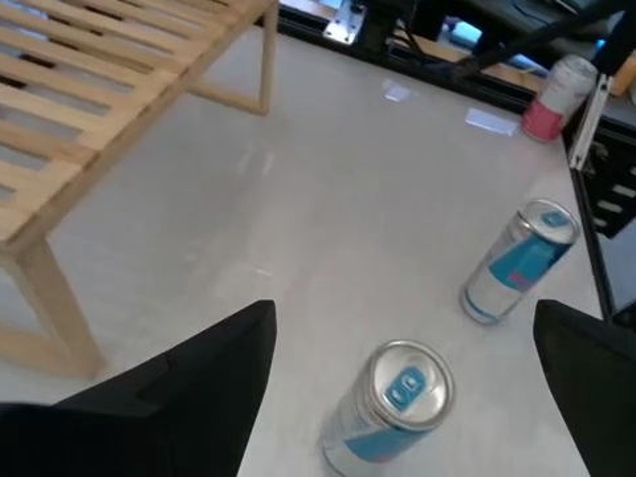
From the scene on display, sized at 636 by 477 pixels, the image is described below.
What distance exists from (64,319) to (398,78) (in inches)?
23.94

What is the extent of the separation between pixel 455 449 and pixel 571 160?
520 mm

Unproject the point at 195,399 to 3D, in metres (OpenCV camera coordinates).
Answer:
(-0.019, 0.026, 0.070)

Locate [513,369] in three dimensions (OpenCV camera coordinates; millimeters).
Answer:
(189, 126, 394)

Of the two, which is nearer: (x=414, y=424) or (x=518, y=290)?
(x=414, y=424)

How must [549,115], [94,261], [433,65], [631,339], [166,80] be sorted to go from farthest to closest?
[433,65]
[549,115]
[94,261]
[166,80]
[631,339]

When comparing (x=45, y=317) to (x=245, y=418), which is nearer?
(x=245, y=418)

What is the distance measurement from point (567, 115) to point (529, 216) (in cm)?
40.5

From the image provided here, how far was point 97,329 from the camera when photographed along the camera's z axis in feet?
1.176

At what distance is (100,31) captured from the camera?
0.331 m

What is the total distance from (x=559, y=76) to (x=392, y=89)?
9.89 inches

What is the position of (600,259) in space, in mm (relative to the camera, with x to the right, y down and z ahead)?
(364, 26, 514)

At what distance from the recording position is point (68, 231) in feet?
1.354

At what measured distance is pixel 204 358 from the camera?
75mm

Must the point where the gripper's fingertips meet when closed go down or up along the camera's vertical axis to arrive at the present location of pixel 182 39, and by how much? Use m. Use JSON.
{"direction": "up", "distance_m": 0.174}

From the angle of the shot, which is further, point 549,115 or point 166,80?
point 549,115

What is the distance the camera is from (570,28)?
24.20 inches

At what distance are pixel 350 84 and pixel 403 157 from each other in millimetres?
172

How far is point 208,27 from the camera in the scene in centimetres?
35.9

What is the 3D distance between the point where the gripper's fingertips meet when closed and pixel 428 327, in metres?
0.320

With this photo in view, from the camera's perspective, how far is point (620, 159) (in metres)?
0.722

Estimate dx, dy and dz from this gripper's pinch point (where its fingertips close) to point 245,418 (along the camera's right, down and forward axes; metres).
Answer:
(-0.036, 0.017, -0.018)

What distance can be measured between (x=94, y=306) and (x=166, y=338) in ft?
0.215

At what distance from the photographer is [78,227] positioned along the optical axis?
0.418m

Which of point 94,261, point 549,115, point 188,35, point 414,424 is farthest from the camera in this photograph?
point 549,115

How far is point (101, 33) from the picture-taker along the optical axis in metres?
0.337

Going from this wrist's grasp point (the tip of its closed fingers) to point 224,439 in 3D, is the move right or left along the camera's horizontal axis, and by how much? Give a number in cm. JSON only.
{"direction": "left", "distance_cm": 3.8}
